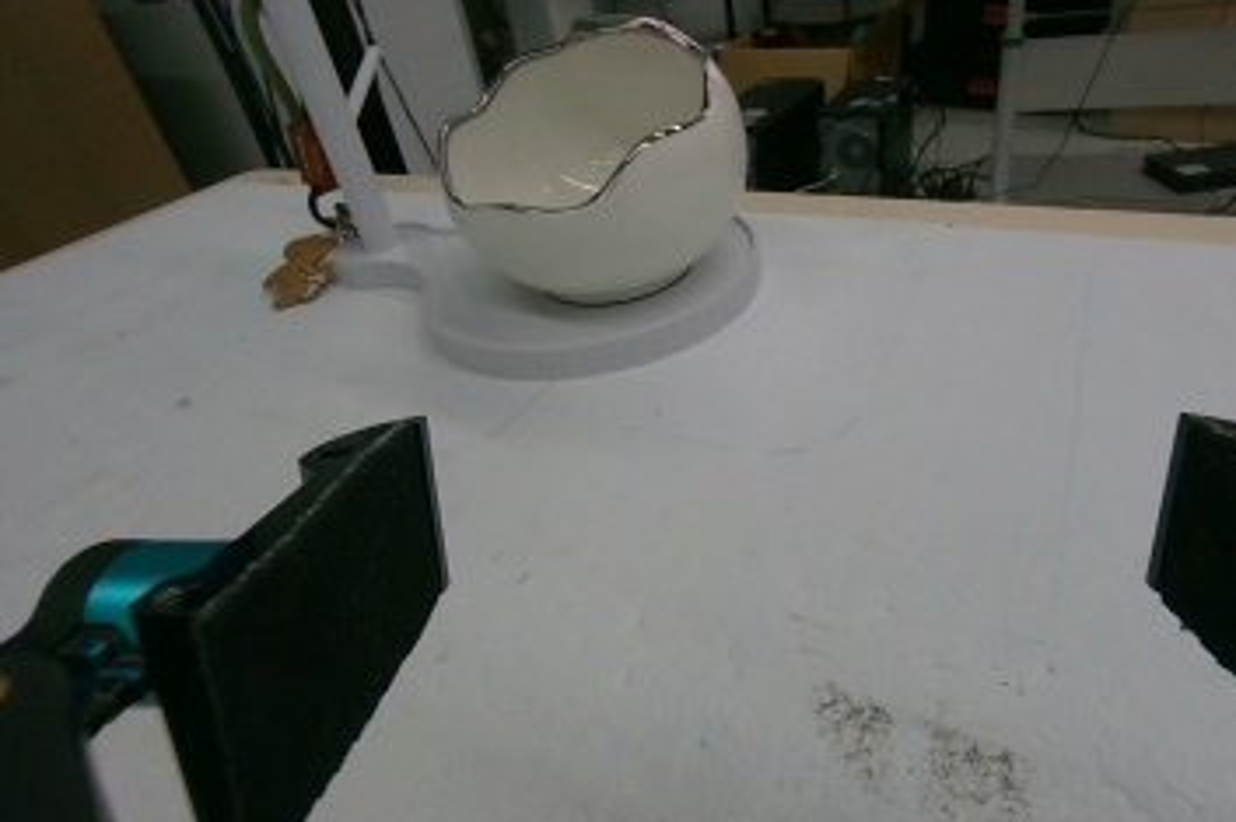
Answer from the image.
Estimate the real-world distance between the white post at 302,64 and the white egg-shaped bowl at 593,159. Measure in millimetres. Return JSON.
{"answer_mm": 150}

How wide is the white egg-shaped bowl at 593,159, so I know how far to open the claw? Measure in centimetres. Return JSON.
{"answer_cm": 12.2}

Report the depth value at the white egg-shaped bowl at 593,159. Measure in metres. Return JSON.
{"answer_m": 0.380}

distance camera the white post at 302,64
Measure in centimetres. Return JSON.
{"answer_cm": 37.2}

